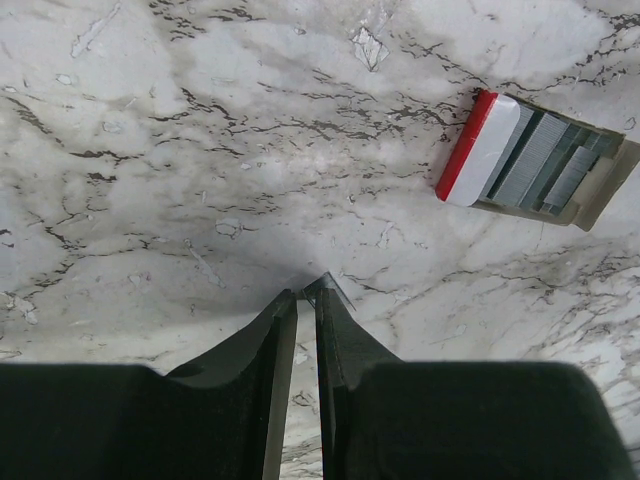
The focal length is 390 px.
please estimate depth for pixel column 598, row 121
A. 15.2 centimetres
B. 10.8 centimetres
A.
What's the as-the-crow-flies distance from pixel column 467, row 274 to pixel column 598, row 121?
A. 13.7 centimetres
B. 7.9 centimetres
B.
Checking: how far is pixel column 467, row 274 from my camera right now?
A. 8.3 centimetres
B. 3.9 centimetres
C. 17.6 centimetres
C.
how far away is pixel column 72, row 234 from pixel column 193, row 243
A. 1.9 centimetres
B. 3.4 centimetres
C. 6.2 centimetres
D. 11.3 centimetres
B.
